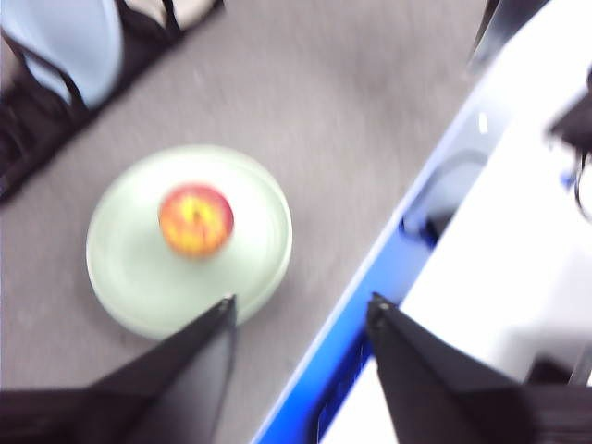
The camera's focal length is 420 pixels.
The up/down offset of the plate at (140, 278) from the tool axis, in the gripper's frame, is 0.129m down.
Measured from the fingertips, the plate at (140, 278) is 0.334m away.
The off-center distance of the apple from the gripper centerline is 0.098m to the left.
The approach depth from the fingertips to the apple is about 0.245m.
